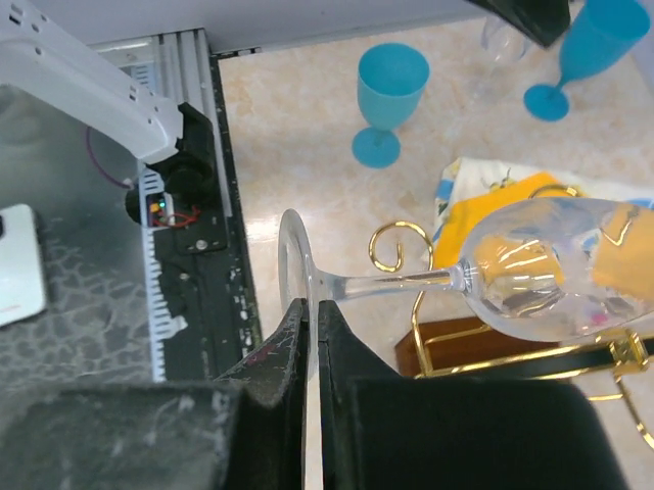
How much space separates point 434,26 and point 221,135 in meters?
0.423

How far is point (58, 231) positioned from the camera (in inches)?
22.30

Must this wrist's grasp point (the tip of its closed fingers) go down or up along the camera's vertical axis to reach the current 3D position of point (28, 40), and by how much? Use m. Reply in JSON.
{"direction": "up", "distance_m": 0.181}

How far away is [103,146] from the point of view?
61.3cm

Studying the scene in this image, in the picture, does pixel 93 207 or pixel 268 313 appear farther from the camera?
pixel 93 207

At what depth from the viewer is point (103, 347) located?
1.695ft

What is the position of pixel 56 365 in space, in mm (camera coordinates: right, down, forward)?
(-346, 151, 507)

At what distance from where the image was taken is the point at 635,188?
555 millimetres

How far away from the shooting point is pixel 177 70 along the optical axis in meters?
0.663

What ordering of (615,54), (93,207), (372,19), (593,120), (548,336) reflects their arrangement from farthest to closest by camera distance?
(372,19) → (593,120) → (93,207) → (615,54) → (548,336)

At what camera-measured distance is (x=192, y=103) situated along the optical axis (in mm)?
644

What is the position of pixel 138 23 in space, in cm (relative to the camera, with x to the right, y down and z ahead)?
(-31.4, -37.4, 65.9)

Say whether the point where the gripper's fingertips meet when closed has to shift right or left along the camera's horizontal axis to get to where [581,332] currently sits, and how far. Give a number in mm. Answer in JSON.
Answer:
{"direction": "right", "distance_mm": 111}

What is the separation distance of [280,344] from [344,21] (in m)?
0.777

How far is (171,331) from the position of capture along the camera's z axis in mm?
526

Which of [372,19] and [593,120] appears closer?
[593,120]

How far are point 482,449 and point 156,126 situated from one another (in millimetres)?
449

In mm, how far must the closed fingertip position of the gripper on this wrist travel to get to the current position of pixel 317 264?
413

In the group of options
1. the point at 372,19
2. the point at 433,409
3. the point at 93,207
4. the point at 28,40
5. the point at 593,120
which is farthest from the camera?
the point at 372,19

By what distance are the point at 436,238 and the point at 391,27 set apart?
0.433 meters

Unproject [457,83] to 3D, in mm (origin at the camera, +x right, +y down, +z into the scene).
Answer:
(217, -275, 662)

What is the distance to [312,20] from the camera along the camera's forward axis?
721 millimetres

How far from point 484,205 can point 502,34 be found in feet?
0.760

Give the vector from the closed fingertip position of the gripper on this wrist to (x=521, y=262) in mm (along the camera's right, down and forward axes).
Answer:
(88, -14, 23)

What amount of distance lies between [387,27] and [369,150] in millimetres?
277

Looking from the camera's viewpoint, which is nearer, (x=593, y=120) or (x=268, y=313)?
(x=268, y=313)

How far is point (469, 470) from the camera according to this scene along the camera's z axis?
3.0 centimetres
